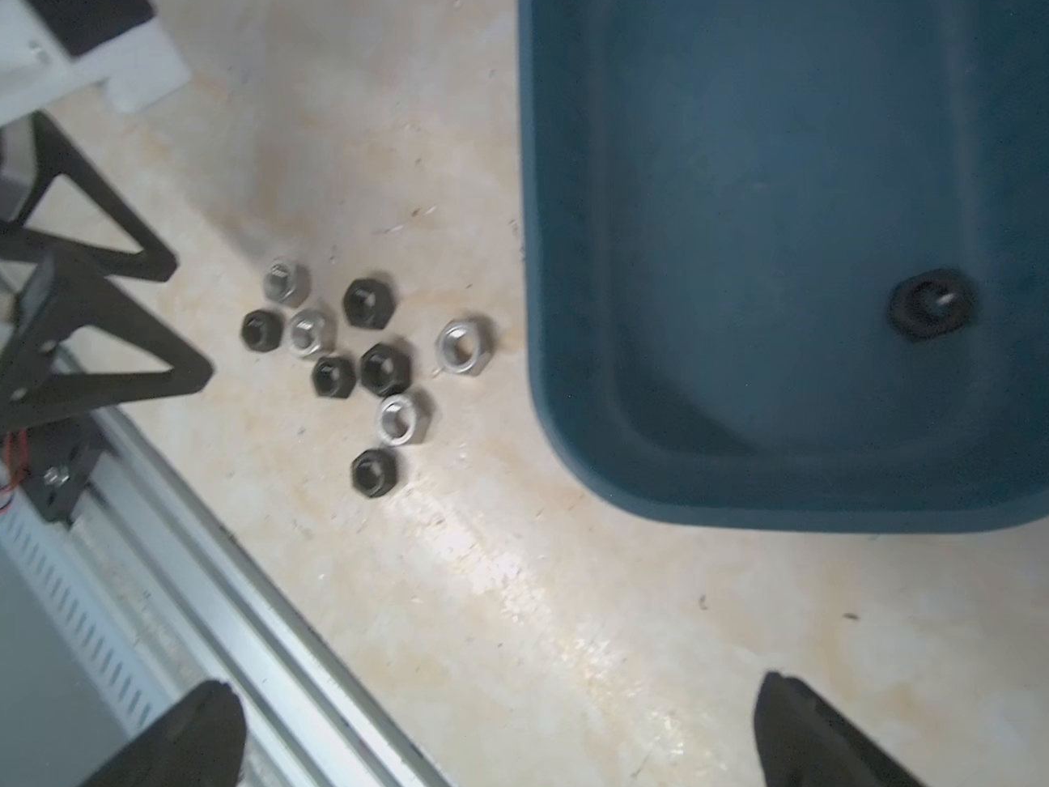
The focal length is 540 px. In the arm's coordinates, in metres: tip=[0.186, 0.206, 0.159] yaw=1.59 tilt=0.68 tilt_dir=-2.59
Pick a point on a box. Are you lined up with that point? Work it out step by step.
Box: at (828, 113)
Going straight down, the gripper lands at: (636, 545)
Gap right in the picture ≈ 0.077 m
Gap up in the picture ≈ 0.161 m
Picture right, in the arm's axes = (cos(yaw), sin(yaw)) = (cos(1.59), sin(1.59)) = (-0.019, 1.000)
Picture up, in the arm's axes = (-sin(yaw), cos(yaw)) = (-1.000, -0.019)
Move = gap right × picture right + gap up × picture up = 0.077 × (-0.019, 1.000) + 0.161 × (-1.000, -0.019) = (-0.162, 0.074) m
Goal = tip + move = (0.186, 0.206) + (-0.162, 0.074) = (0.024, 0.280) m
Length of the move = √((-0.162)² + 0.074²) = 0.178 m
Lined up (within 0.02 m)? 0.178 ≥ 0.02, so no
